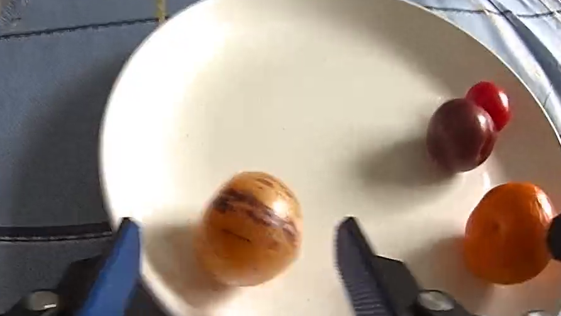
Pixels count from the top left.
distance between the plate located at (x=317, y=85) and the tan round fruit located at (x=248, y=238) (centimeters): 13
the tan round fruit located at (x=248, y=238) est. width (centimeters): 4
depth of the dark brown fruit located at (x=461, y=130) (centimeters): 17
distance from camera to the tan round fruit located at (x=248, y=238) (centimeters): 12
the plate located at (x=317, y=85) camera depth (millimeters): 228
